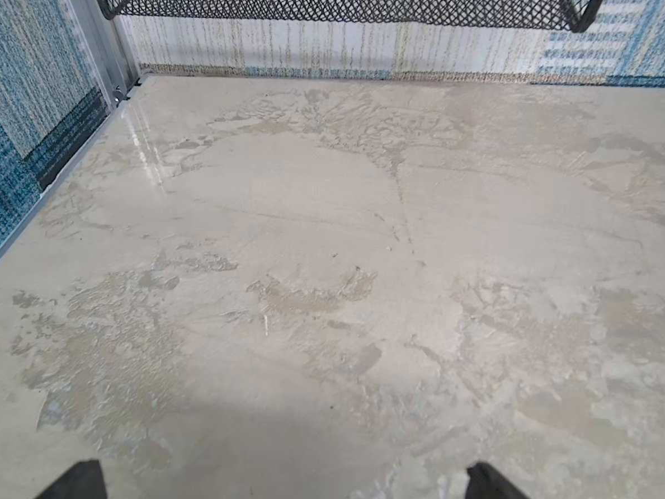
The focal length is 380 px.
1. depth from camera for the point at (635, 184)
0.284 metres.
2. What depth would a depth sensor at the camera report for the point at (495, 341)?
0.200 metres.
3. What's nearer the camera in this picture, the point at (407, 141) or the point at (152, 72)?
The point at (407, 141).
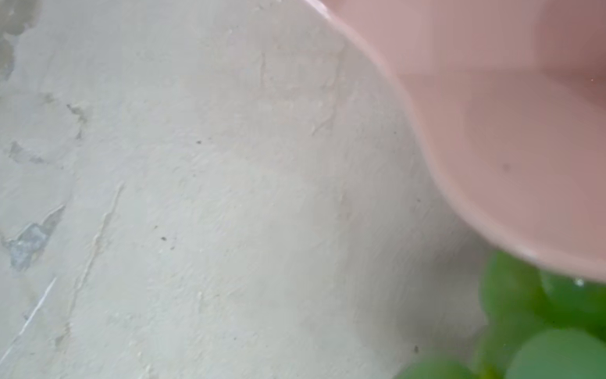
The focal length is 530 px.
4. depth from camera for the point at (286, 249)
0.163 metres.
5. What depth would a depth sensor at the camera report for the point at (575, 52)?
0.094 metres.
6. What's nearer the camera in this picture, the point at (208, 196) or the point at (527, 87)?
The point at (527, 87).
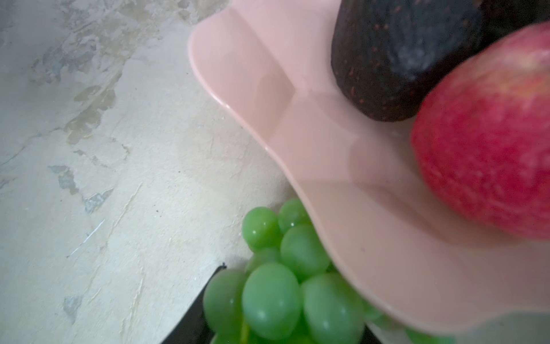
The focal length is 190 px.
7. depth from camera for the point at (142, 37)
0.177 metres.
8. What depth would a depth sensor at the camera report for the point at (150, 230)?
0.139 metres.
9. What's nearer the camera in this picture, the point at (240, 25) or the point at (438, 242)?
The point at (438, 242).
